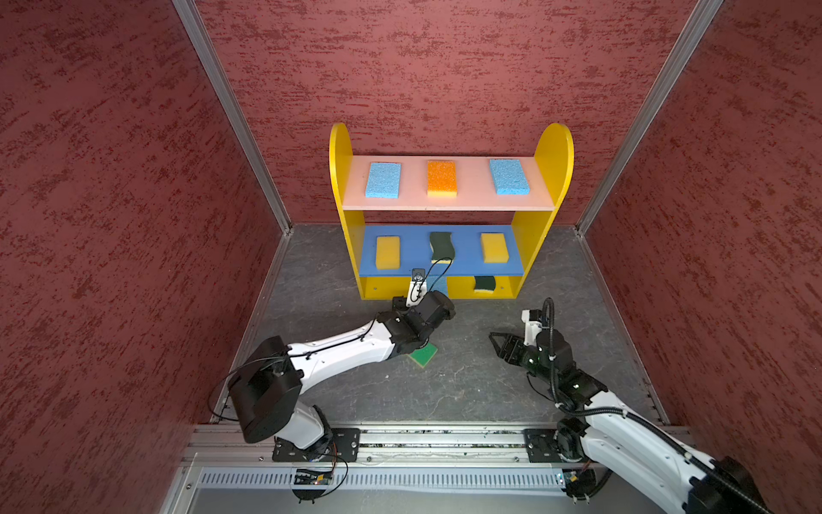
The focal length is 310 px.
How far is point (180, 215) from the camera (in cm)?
72.5
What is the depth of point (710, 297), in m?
0.721
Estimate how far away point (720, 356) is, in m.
0.694
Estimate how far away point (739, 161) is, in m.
0.655
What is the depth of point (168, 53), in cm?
68.9
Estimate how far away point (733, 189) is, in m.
0.664
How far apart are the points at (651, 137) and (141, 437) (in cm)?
146.4
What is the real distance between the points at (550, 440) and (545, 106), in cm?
89.1
